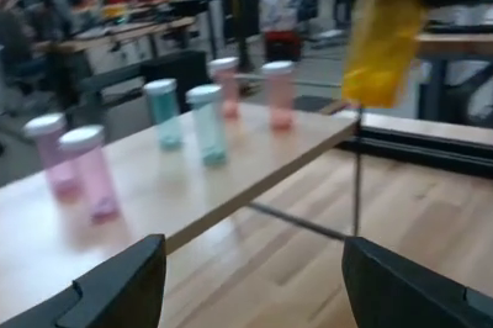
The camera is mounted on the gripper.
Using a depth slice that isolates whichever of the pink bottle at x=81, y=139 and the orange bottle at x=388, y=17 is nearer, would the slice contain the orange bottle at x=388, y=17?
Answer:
yes
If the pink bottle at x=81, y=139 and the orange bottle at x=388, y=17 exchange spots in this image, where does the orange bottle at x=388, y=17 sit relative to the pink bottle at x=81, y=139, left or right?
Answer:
left
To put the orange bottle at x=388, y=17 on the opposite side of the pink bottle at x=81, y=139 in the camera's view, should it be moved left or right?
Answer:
left
